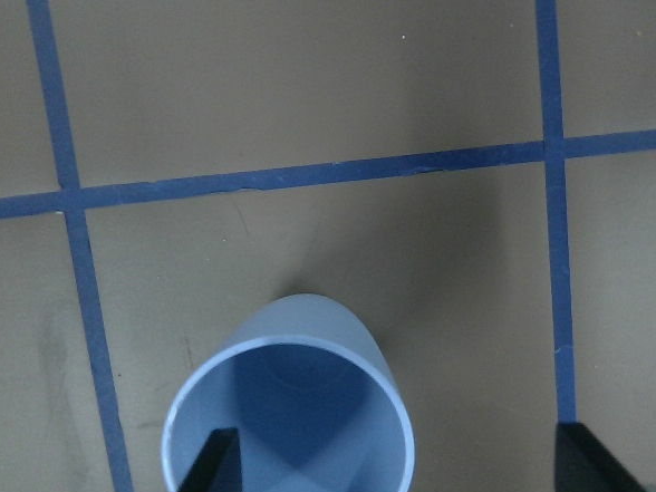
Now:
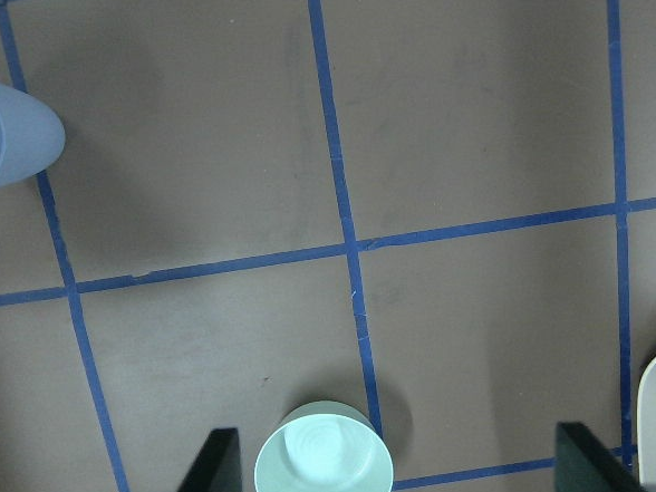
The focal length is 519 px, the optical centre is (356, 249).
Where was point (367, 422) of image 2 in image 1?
out of view
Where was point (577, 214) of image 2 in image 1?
out of view
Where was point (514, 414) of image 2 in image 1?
out of view
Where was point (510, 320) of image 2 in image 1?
out of view
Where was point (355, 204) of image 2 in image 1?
out of view
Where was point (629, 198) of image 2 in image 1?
out of view
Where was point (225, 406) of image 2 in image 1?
out of view
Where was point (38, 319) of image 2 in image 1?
out of view
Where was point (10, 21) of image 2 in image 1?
out of view
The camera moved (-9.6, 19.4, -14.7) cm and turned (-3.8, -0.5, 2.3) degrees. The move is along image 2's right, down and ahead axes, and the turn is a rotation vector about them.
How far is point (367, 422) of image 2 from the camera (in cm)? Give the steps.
Match in image 1: out of view, so can't triangulate
Depth ≈ 45.5 cm
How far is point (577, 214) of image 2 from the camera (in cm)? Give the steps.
Match in image 1: out of view, so can't triangulate
Depth ≈ 44.3 cm
